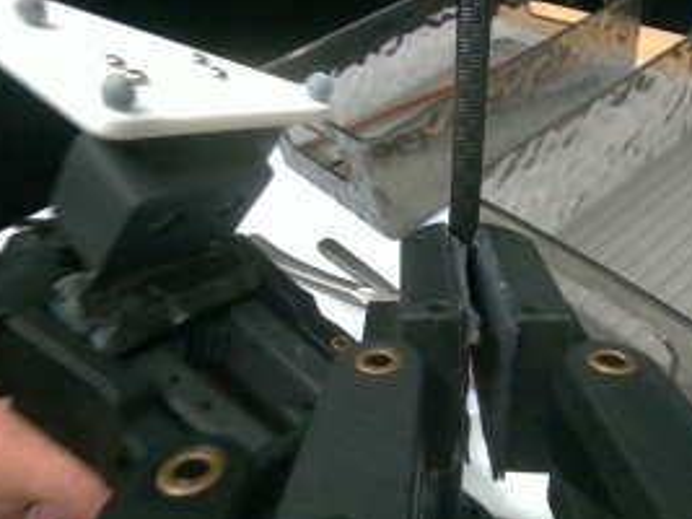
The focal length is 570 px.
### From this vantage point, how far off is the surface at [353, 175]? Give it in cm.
34.6 cm

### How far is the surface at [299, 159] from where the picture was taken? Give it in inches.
16.4 in

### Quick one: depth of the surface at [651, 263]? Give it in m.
0.289 m

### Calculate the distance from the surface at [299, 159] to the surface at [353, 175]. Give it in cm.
8.3 cm

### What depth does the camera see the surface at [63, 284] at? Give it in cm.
14.7 cm

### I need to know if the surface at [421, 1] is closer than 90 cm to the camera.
Yes

